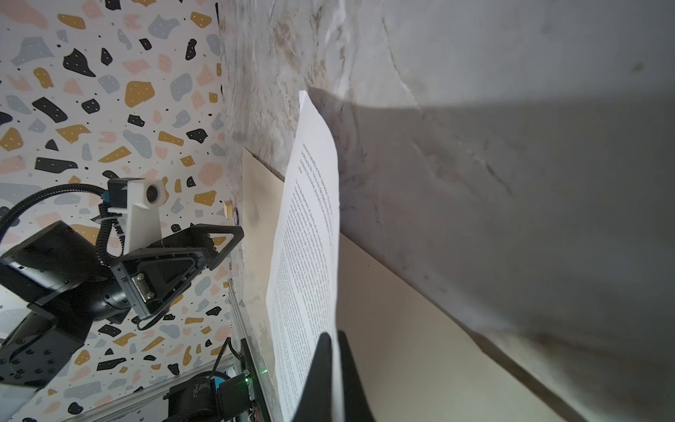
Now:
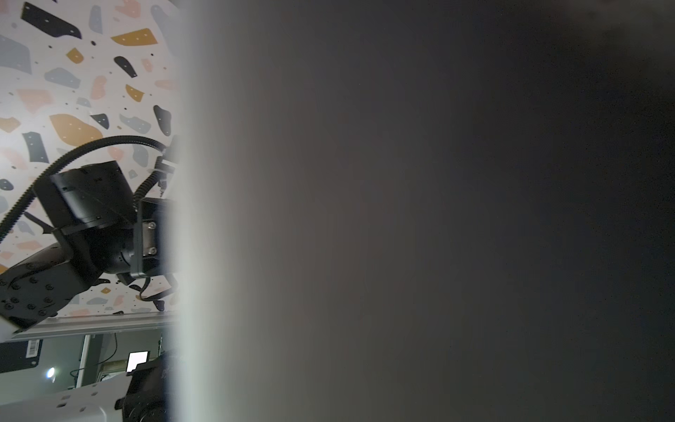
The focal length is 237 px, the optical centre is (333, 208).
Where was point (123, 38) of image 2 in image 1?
[107, 158]
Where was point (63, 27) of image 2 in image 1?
[64, 165]
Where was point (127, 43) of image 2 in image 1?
[110, 160]
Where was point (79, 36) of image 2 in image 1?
[76, 166]
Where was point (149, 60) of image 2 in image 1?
[127, 166]
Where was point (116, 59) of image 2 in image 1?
[104, 173]
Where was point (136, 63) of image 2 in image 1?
[118, 171]
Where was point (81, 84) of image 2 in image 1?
[81, 199]
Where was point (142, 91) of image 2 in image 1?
hidden
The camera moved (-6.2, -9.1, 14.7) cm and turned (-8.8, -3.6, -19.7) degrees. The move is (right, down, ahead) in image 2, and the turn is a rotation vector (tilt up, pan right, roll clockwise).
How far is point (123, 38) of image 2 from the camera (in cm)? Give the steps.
In image 1: (107, 158)
Lens distortion: small, but non-square pixels can throw off triangulation
Depth ≈ 36.0 cm
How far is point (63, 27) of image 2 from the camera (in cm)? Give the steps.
In image 1: (64, 165)
Lens distortion: small, but non-square pixels can throw off triangulation
Depth ≈ 33.7 cm
